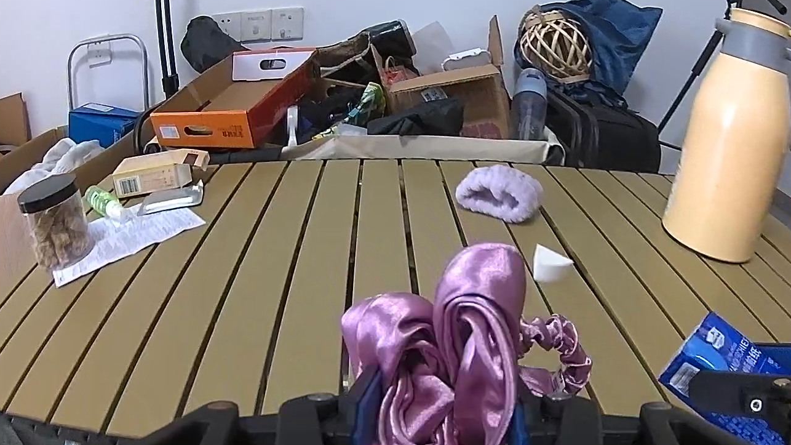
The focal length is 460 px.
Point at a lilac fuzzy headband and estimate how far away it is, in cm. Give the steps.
Location: (498, 192)
Edge pixels: (463, 179), (540, 204)
Span in the image = √((540 - 463)² + (204 - 179)²) = 81 px
Physical span ≈ 9.9 cm
Distance = focal length · physical span / span in the image = 460 · 9.9 / 81 = 56.2 cm
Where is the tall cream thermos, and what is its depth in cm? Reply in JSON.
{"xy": [743, 143], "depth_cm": 43.7}
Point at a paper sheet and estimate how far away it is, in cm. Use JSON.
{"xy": [137, 235], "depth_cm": 47.5}
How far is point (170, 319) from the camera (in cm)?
35.7
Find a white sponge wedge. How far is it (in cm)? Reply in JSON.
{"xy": [552, 264], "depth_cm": 44.7}
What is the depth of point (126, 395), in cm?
27.8
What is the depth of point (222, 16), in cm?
100.5
